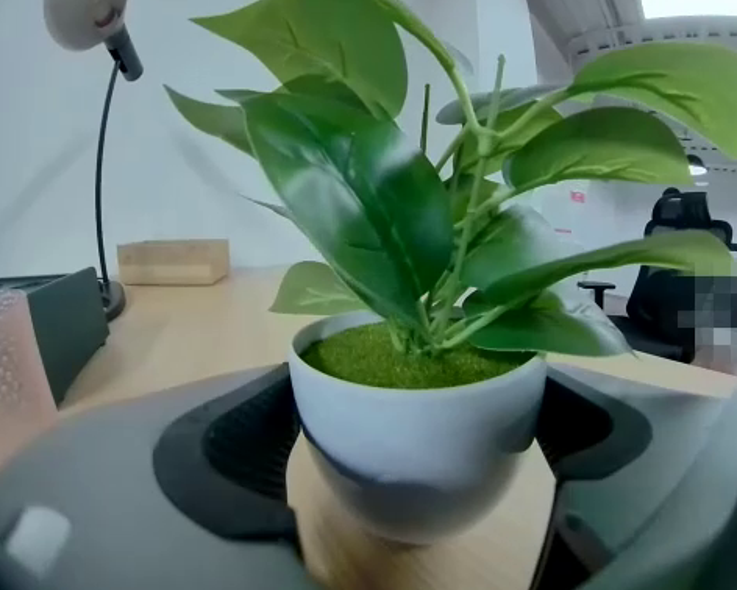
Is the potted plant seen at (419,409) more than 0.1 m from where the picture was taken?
No.
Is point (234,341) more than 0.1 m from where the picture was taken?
Yes.
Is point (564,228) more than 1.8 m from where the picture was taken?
No.
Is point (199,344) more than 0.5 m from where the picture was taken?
No.
